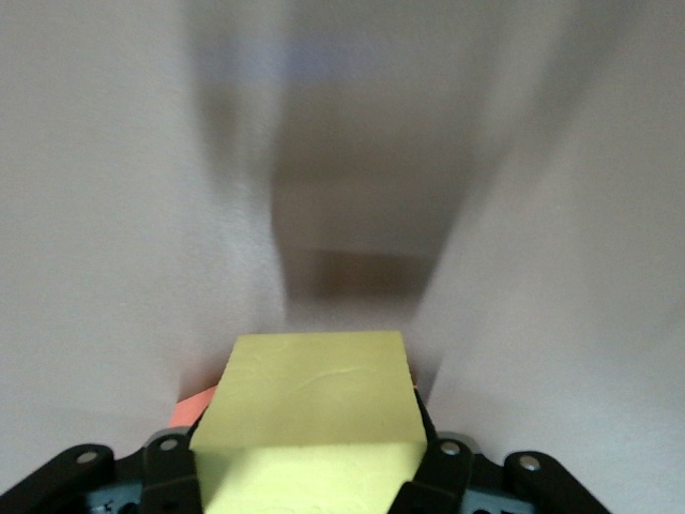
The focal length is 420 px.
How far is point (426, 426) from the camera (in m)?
0.13
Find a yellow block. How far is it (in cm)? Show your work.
Location: (310, 428)
Opposite edges: (201, 422), (421, 422)
Apparent size = 421 - 201 = 220 px
Real size ~ 6.3 cm
Depth = focal length * real size / apparent size = 420 * 6.3 / 220 = 12.0 cm
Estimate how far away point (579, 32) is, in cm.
13.9
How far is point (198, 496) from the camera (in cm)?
8.7
